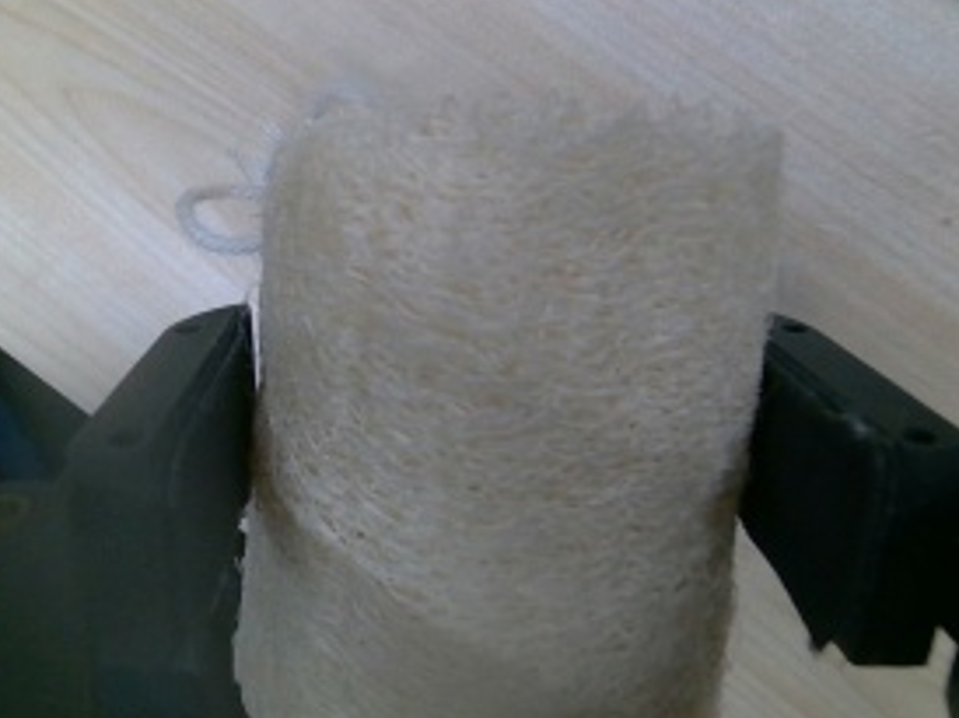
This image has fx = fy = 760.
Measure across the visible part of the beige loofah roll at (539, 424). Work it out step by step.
Real size: about 5.3 cm
Edge pixels: (263, 405), (742, 439)
Size in pixels = sqrt((742 - 263)^2 + (439 - 405)^2) = 480 px
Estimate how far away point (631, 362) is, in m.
0.07
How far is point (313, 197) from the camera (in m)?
0.08
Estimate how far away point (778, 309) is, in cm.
14.8
